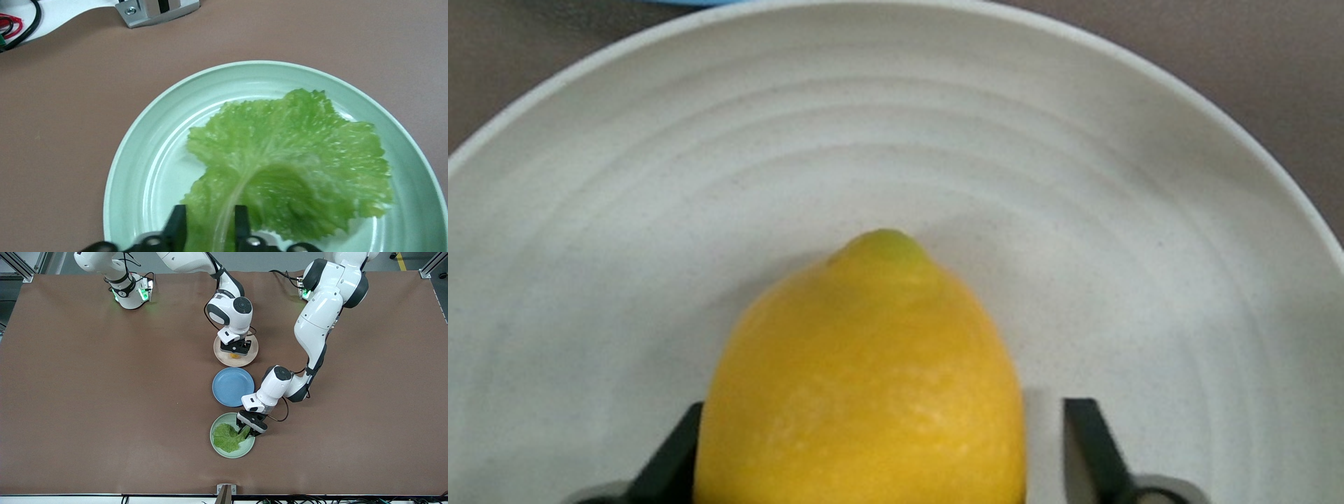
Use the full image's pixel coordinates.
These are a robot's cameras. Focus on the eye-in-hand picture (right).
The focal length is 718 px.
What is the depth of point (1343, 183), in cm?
17.2
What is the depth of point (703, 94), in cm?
13.8
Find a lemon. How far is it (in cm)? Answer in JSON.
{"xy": [864, 436], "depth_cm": 11.1}
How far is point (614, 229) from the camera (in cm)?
14.6
